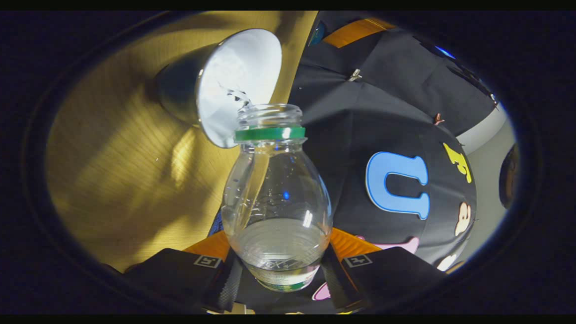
Pixel (377, 265): more than 2.4 centimetres from the lens or not? True or false? True.
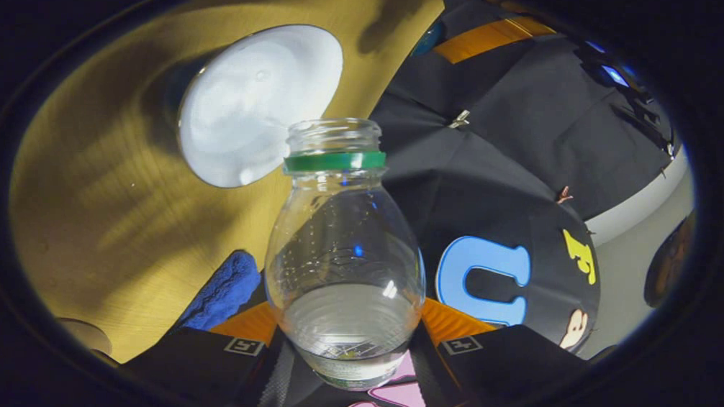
Pixel (468, 293): more than 80 centimetres from the lens or not? True or false? False.
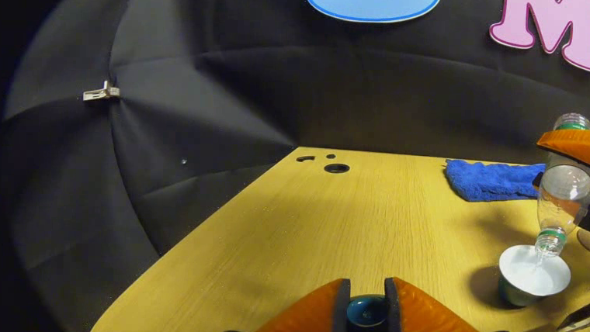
Pixel (210, 197): more than 30 centimetres from the lens or not? True or false? True.
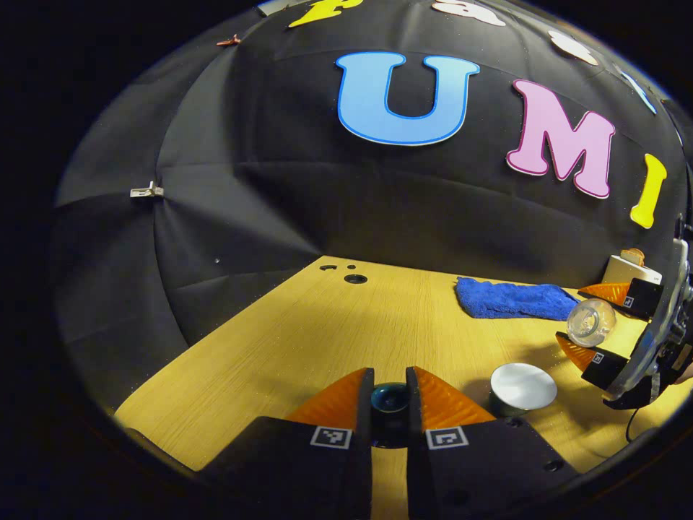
Pixel (327, 136): more than 90 centimetres from the lens or not? True or false? False.
